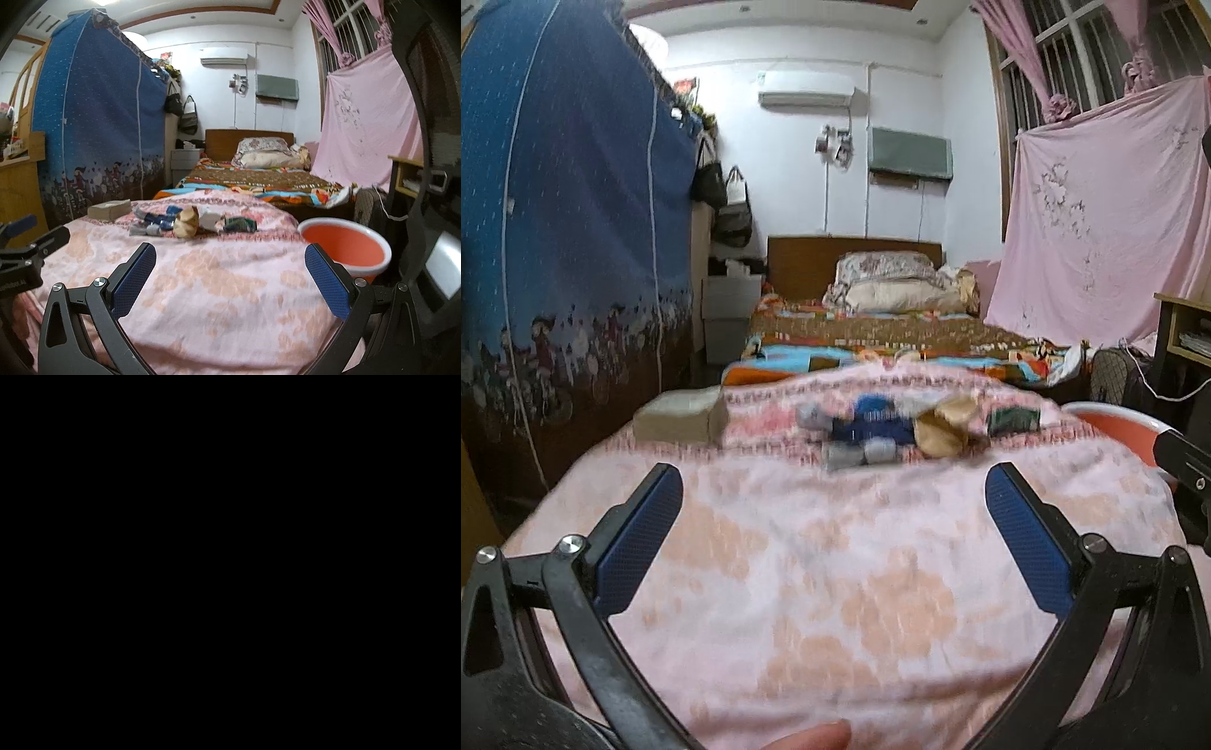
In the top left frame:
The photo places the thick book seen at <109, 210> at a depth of 384 millimeters.
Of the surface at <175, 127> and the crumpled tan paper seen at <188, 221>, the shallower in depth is the crumpled tan paper seen at <188, 221>.
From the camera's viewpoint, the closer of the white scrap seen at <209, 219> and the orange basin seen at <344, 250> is the white scrap.
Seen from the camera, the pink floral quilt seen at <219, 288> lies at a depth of 190 millimeters.
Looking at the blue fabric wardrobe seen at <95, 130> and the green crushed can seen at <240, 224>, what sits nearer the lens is the green crushed can.
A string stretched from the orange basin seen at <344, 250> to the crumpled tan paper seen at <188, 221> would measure 491 millimeters.
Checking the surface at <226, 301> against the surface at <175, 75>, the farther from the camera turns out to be the surface at <175, 75>.
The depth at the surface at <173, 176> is 2427 millimeters.
